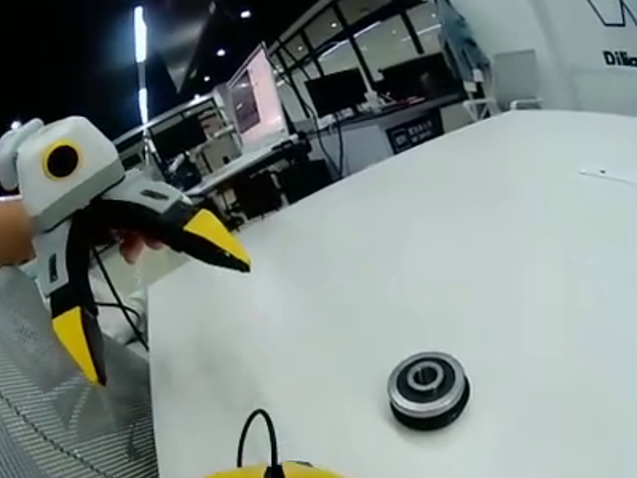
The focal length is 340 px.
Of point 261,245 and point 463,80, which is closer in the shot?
point 261,245

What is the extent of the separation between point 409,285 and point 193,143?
3.513 m

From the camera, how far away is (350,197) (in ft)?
1.911

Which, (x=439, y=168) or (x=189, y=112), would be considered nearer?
(x=439, y=168)

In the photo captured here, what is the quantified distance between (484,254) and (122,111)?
510.2cm

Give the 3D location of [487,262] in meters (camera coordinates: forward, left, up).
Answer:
(0.264, -0.145, -0.014)

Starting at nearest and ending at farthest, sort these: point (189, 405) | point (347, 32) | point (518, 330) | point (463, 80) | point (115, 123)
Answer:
point (518, 330)
point (189, 405)
point (463, 80)
point (347, 32)
point (115, 123)

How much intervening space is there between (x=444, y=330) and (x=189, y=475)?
191 mm

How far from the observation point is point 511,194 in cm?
37.1

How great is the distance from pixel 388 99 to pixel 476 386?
8.614ft

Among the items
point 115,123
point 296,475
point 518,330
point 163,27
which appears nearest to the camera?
point 296,475

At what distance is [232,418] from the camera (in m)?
0.199

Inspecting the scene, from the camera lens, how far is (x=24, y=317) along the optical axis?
22.4 centimetres

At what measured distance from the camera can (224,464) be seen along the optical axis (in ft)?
0.533

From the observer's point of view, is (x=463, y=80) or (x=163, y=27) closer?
(x=163, y=27)

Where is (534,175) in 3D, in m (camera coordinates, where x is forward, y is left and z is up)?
(0.406, -0.306, 0.105)

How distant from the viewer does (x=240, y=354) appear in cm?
26.7

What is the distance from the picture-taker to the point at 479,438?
130mm

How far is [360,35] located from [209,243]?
13.948 ft

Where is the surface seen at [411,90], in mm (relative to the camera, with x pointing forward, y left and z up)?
(2349, -727, 1144)

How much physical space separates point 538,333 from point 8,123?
14.911 feet

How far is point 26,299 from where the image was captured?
0.772ft

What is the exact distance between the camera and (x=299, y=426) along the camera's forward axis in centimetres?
17.7
